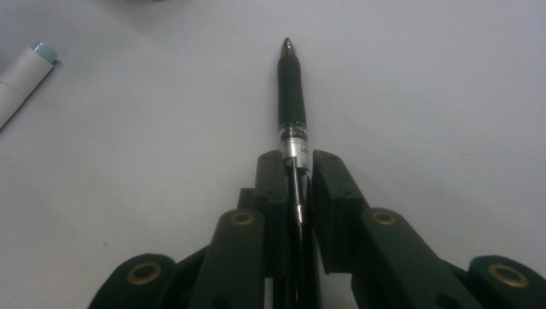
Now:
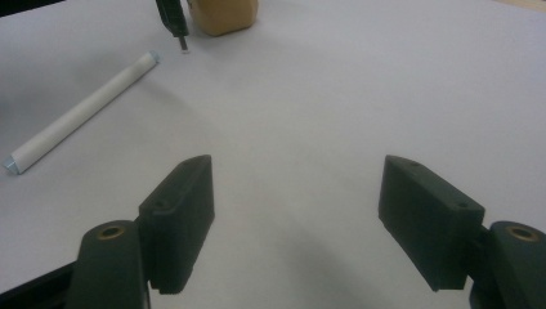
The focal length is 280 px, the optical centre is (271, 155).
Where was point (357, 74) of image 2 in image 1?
[414, 75]
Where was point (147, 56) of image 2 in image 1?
[30, 55]
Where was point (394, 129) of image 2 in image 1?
[503, 199]
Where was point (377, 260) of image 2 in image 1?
out of view
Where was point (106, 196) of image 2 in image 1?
out of view
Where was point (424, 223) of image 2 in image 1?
on the gripper
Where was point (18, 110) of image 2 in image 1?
out of view
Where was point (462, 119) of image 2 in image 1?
out of view
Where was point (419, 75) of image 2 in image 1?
[514, 73]
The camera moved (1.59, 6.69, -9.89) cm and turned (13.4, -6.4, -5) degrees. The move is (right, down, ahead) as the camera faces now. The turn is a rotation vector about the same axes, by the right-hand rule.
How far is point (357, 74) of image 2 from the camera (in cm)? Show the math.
In image 1: (414, 75)
Lens distortion: small
Without the rotation = (414, 75) rotated by (-13.4, 6.4, 5) degrees = (454, 154)
Disparity in x = 454 - 357 = 97 px
Pixels from centre = 454 - 271 = 183 px
Depth = (focal length × move right - pixels from centre × move ahead) / disparity = (280 × 1.59 - 183 × (-9.89)) / 97 = (445.2 - (-1809.87)) / 97 = 2255.07 / 97 = 23.2 cm
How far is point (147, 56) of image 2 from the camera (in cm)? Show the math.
In image 1: (30, 55)
Lens distortion: small
Without the rotation = (30, 55) rotated by (-13.4, 6.4, 5) degrees = (97, 113)
Disparity in y = 113 - 56 = 57 px
Pixels from centre = 113 - 155 = -42 px
Depth = (focal length × move down - pixels from centre × move ahead) / disparity = (280 × 6.69 - (-42) × (-9.89)) / 57 = (1873.2 - 415.38) / 57 = 1457.82 / 57 = 25.6 cm
